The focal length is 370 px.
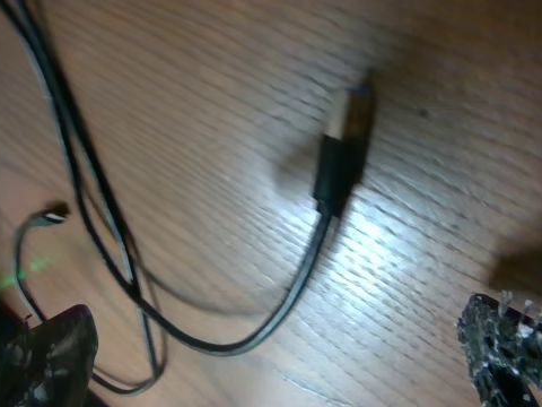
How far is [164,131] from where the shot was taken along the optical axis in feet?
0.456

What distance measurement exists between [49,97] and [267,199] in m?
0.118

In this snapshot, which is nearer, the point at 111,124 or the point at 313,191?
the point at 313,191

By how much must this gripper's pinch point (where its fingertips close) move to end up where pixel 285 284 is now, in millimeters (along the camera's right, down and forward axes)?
(6, -4, 45)

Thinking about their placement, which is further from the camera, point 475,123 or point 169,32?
point 169,32

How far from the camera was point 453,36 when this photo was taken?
0.270ft

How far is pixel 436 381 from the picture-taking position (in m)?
0.123

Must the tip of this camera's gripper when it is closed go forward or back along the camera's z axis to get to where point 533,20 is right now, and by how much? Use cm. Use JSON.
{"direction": "back", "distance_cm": 2.1}

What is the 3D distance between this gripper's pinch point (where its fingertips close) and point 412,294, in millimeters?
49

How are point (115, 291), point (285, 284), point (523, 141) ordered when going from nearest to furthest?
point (523, 141), point (285, 284), point (115, 291)

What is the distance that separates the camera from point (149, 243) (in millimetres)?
174

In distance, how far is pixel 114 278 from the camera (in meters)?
0.198

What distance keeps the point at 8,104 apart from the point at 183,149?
0.119m

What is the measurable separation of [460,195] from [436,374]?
0.214ft

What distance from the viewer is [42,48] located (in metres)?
0.155

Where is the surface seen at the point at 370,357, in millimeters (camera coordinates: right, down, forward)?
(36, 56, 133)

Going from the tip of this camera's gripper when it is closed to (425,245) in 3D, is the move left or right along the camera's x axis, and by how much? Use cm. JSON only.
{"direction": "right", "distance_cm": 4.5}

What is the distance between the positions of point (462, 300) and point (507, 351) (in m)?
0.030

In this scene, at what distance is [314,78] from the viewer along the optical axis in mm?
102

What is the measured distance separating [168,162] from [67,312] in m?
0.073

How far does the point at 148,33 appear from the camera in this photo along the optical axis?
124 mm

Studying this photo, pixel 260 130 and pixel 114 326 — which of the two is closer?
pixel 260 130

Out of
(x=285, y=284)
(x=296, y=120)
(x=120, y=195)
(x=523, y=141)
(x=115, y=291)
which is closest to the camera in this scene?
(x=523, y=141)

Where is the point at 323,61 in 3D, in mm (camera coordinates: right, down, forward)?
(14, -38, 99)

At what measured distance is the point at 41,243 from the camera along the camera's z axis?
23.5cm

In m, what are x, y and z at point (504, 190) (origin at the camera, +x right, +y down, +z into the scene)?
(0.057, -0.003, 0.090)

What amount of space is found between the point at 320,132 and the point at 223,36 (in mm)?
42
